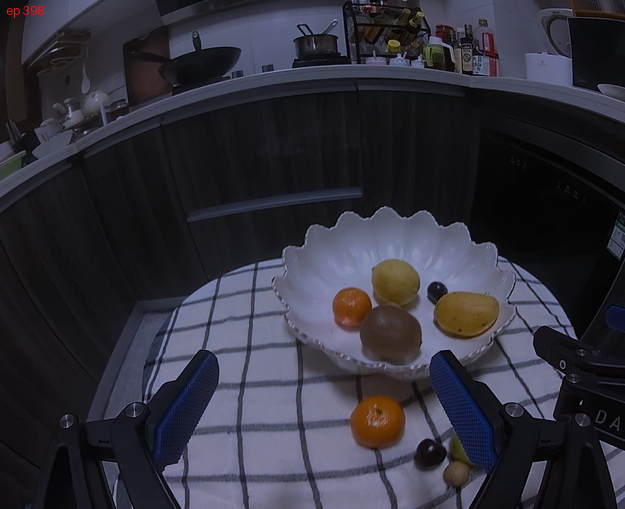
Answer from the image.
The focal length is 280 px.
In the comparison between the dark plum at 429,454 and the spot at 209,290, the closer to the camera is the dark plum at 429,454.
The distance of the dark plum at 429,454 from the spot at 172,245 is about 98.7 cm.
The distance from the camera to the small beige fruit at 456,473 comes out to 14.7 cm.
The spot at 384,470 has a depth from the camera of 17.8 cm.
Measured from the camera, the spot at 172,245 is 92.2 cm away.
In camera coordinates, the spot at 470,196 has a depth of 85.8 cm.
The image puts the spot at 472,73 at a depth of 72.4 cm.
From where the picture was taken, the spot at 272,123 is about 73.6 cm away.
